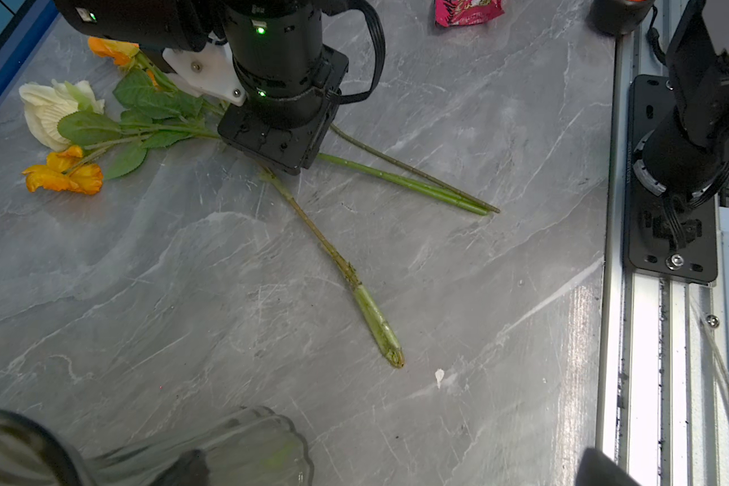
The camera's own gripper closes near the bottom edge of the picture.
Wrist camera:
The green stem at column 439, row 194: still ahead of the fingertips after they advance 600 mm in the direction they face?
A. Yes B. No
B.
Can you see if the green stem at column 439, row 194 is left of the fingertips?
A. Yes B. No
B.
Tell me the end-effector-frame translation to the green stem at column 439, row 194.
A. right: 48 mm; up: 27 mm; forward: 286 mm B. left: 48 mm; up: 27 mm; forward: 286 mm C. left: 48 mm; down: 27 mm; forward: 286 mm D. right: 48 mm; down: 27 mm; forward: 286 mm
D.
